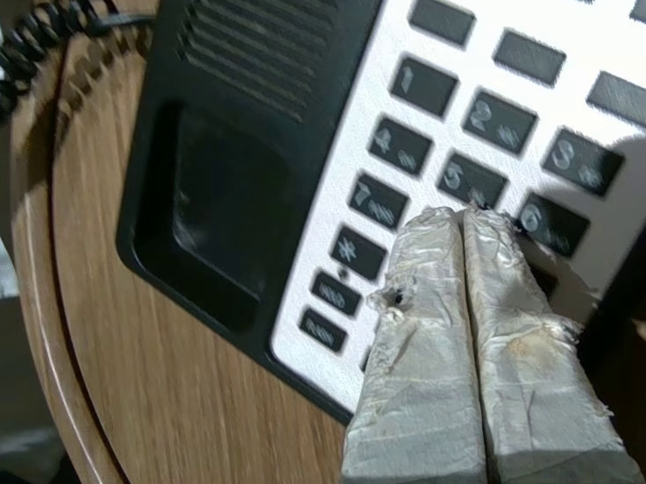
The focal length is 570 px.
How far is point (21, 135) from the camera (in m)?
0.231
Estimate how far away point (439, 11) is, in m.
0.118
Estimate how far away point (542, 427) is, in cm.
7.1
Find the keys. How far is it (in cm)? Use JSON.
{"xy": [495, 121], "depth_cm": 11.9}
